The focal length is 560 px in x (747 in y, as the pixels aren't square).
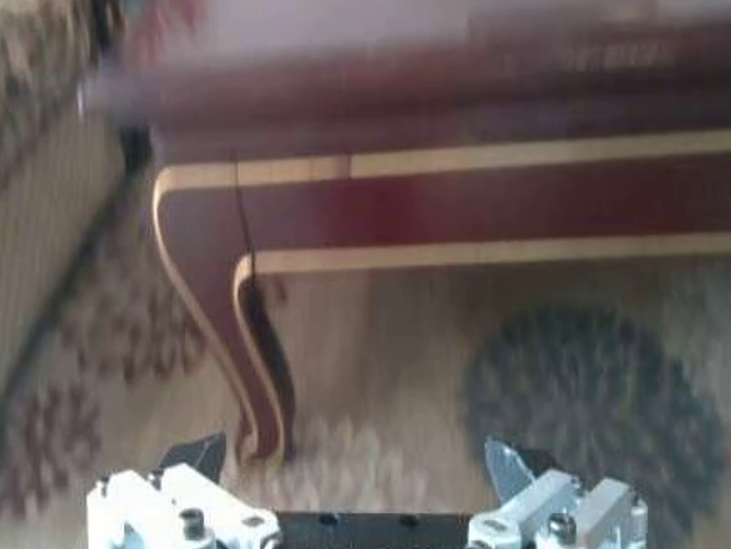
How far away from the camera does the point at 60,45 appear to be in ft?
3.18

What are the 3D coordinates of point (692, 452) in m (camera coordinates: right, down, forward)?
(0.462, 0.190, 0.817)

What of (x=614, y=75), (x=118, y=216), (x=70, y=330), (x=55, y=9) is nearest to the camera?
(x=614, y=75)

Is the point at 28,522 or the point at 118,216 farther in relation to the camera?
the point at 118,216

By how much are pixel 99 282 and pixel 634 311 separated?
41.85 inches

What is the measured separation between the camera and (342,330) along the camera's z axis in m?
1.03

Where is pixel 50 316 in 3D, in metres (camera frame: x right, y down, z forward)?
(-0.614, 0.062, 1.037)

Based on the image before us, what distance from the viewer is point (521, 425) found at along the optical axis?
87.2 cm

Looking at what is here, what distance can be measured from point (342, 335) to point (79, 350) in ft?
1.72

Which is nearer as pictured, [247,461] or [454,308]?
[247,461]

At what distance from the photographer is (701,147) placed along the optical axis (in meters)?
0.57

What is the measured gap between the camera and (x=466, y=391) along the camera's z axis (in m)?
0.92

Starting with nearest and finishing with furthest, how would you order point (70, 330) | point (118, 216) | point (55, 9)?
point (55, 9), point (70, 330), point (118, 216)

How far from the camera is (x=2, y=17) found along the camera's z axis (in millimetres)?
849

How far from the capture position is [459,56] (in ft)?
1.73

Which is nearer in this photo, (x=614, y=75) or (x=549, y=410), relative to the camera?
(x=614, y=75)

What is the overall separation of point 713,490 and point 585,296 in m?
0.32

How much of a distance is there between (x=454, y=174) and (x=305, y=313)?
531mm

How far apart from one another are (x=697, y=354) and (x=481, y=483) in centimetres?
40.4

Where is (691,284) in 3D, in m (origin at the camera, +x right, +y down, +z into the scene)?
(0.577, 0.013, 1.023)

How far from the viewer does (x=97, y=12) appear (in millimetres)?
1132

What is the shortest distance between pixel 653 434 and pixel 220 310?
2.105 feet

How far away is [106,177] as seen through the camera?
1186 millimetres
